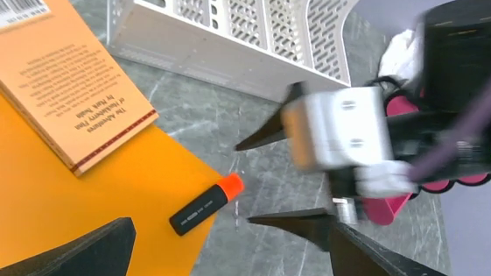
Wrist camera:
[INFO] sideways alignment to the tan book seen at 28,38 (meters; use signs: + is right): -0.19
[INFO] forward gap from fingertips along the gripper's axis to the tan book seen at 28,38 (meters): 0.21
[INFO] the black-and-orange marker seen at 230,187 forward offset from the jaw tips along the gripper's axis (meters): 0.18
